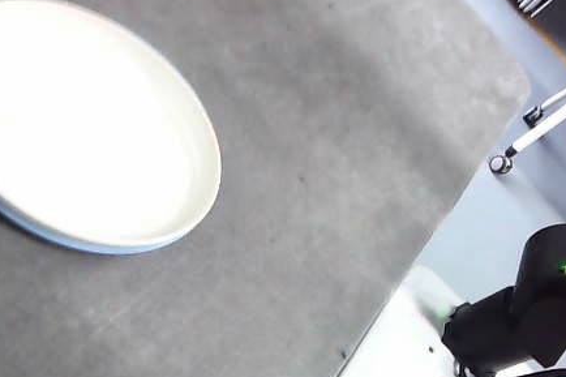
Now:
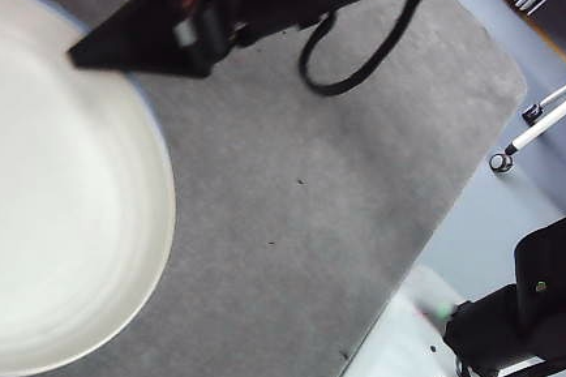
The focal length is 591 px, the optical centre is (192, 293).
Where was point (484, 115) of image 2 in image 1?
[487, 116]
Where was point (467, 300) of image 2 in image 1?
[466, 302]
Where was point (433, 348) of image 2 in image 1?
[431, 350]
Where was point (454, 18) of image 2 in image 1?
[458, 18]
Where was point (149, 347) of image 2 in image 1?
[148, 343]
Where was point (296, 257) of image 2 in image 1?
[297, 255]
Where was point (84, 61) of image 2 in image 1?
moved
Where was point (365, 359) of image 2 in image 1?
[364, 358]
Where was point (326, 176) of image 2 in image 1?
[328, 174]
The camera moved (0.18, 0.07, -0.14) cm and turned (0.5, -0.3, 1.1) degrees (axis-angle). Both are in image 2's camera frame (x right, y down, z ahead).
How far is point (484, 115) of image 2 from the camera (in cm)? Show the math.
In image 1: (487, 116)
Lens distortion: small
With the camera's turn undone = (487, 116) rotated by (-0.5, 0.3, -1.1) degrees = (487, 115)
Shift in x = 487 - 484 = 3 px, too small to triangulate
Depth by eye ~ 72.6 cm
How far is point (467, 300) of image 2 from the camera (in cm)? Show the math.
In image 1: (466, 302)
Lens distortion: small
With the camera's turn undone = (466, 302) rotated by (-0.5, 0.3, -1.1) degrees = (470, 302)
Shift in x = 470 - 467 = 3 px, too small to triangulate
Depth by eye ~ 54.5 cm
